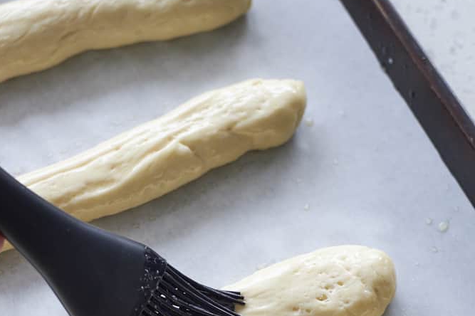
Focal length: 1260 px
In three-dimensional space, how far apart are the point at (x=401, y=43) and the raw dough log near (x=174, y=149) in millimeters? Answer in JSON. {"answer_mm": 96}
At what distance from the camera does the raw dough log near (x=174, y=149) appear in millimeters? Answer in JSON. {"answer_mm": 466}
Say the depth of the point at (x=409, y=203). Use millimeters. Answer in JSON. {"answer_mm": 473}
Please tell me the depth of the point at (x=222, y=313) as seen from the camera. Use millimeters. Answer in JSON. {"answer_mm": 434}
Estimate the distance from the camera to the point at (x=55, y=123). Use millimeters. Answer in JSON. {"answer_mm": 491}
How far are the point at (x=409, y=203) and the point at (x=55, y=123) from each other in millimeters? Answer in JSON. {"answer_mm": 139}
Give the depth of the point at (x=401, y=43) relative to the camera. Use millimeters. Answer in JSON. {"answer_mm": 479}
